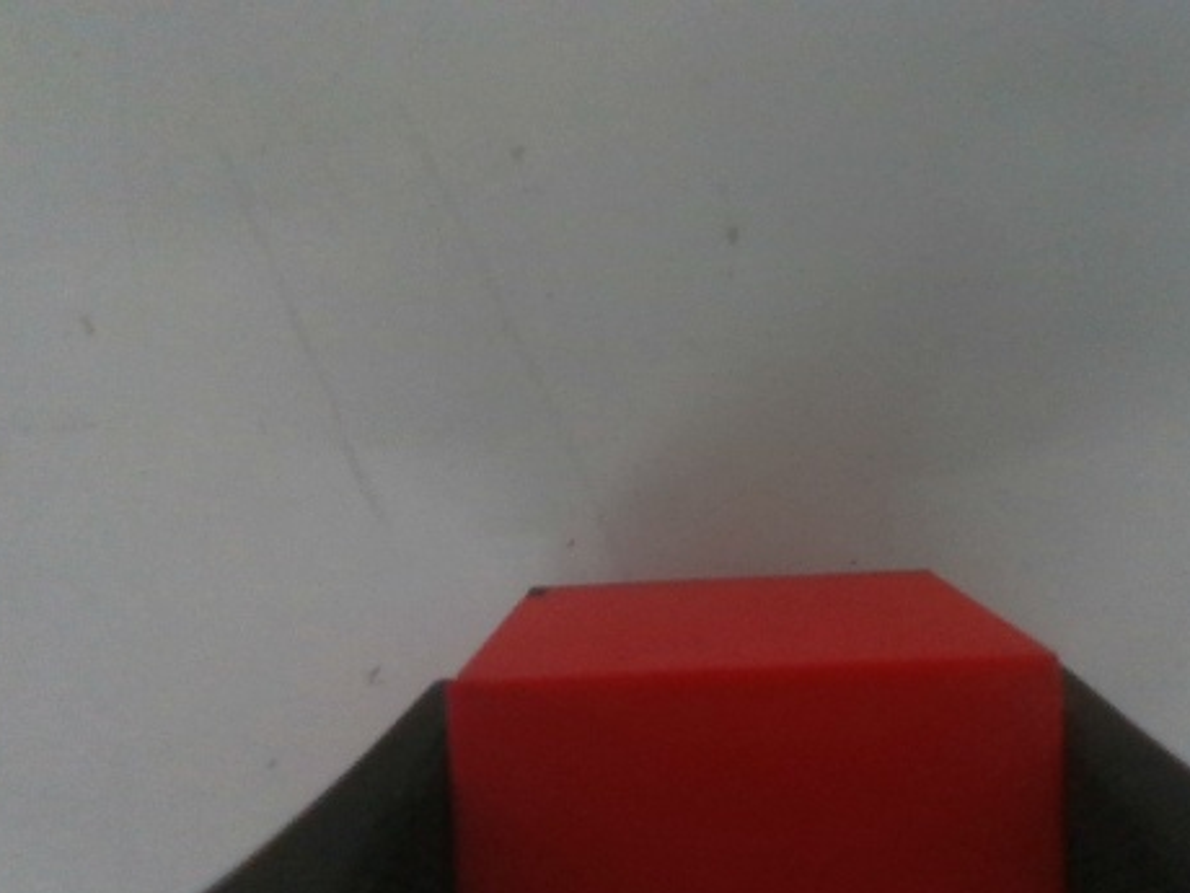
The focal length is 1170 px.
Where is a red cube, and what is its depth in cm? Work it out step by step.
Position in the image: (754, 749)
Edges: (451, 751), (1061, 751)
Size in pixels = 1061 - 451 = 610 px
Physical size ≈ 5.3 cm
Depth = focal length · physical size / size in pixels = 1170 · 5.3 / 610 = 10.2 cm
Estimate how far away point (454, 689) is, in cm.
10.4
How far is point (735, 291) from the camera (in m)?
0.17
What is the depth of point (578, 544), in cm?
16.2
